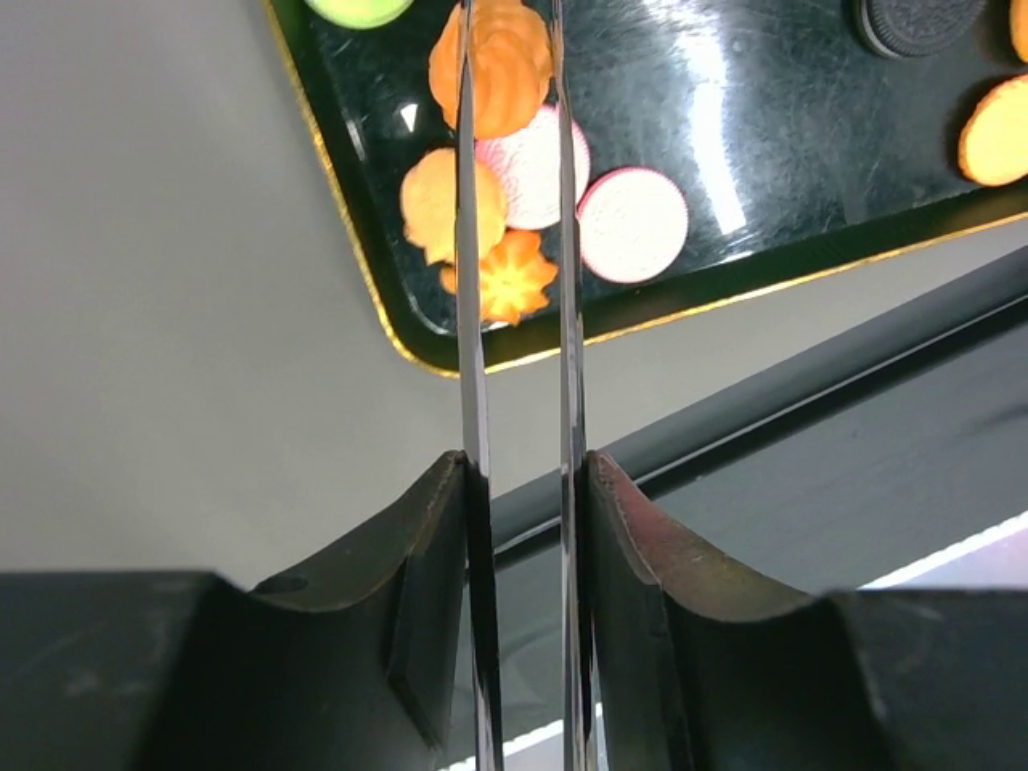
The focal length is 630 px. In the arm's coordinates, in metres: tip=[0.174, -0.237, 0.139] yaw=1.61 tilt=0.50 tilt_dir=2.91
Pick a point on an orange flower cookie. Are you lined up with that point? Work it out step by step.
Orange flower cookie: at (511, 277)
Spot straight below the gripper: (487, 324)
Offset right in the picture ~ 0.010 m
Offset up in the picture ~ 0.021 m
Picture right, in the arm's axes = (cos(yaw), sin(yaw)) = (cos(1.61), sin(1.61)) = (-0.039, 0.999)
Picture up, in the arm's axes = (-sin(yaw), cos(yaw)) = (-0.999, -0.039)
Move = offset right * picture right + offset up * picture up = 0.010 * (-0.039, 0.999) + 0.021 * (-0.999, -0.039) = (-0.021, 0.009) m
New position = tip + move = (0.174, -0.237) + (-0.021, 0.009) = (0.153, -0.228) m
Distance to move = sqrt((-0.021)**2 + 0.009**2) = 0.023 m
Lined up (within 0.02 m)? 0.023 >= 0.02, so no
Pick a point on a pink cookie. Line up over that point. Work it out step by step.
Pink cookie: at (632, 222)
Spot straight below the gripper: (487, 324)
Offset right in the picture ~ 0.058 m
Offset up in the picture ~ 0.040 m
Picture right, in the arm's axes = (cos(yaw), sin(yaw)) = (cos(1.61), sin(1.61)) = (-0.039, 0.999)
Picture up, in the arm's axes = (-sin(yaw), cos(yaw)) = (-0.999, -0.039)
Move = offset right * picture right + offset up * picture up = 0.058 * (-0.039, 0.999) + 0.040 * (-0.999, -0.039) = (-0.042, 0.056) m
New position = tip + move = (0.174, -0.237) + (-0.042, 0.056) = (0.132, -0.181) m
Distance to move = sqrt((-0.042)**2 + 0.056**2) = 0.070 m
Lined up before the move (within 0.02 m)? 0.070 >= 0.02, so no
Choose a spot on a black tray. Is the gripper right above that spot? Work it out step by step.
Black tray: at (755, 145)
Spot straight below the gripper: (487, 324)
Offset right in the picture ~ 0.109 m
Offset up in the picture ~ 0.068 m
Picture right, in the arm's axes = (cos(yaw), sin(yaw)) = (cos(1.61), sin(1.61)) = (-0.039, 0.999)
Picture up, in the arm's axes = (-sin(yaw), cos(yaw)) = (-0.999, -0.039)
Move = offset right * picture right + offset up * picture up = 0.109 * (-0.039, 0.999) + 0.068 * (-0.999, -0.039) = (-0.072, 0.106) m
New position = tip + move = (0.174, -0.237) + (-0.072, 0.106) = (0.102, -0.131) m
Distance to move = sqrt((-0.072)**2 + 0.106**2) = 0.128 m
Lined up (within 0.02 m)? 0.128 >= 0.02, so no
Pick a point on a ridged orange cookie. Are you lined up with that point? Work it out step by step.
Ridged orange cookie: at (506, 73)
Spot straight below the gripper: (487, 324)
Offset right in the picture ~ 0.004 m
Offset up in the picture ~ 0.089 m
Picture right, in the arm's axes = (cos(yaw), sin(yaw)) = (cos(1.61), sin(1.61)) = (-0.039, 0.999)
Picture up, in the arm's axes = (-sin(yaw), cos(yaw)) = (-0.999, -0.039)
Move = offset right * picture right + offset up * picture up = 0.004 * (-0.039, 0.999) + 0.089 * (-0.999, -0.039) = (-0.089, 0.001) m
New position = tip + move = (0.174, -0.237) + (-0.089, 0.001) = (0.085, -0.236) m
Distance to move = sqrt((-0.089)**2 + 0.001**2) = 0.089 m
Lined up (within 0.02 m)? 0.089 >= 0.02, so no
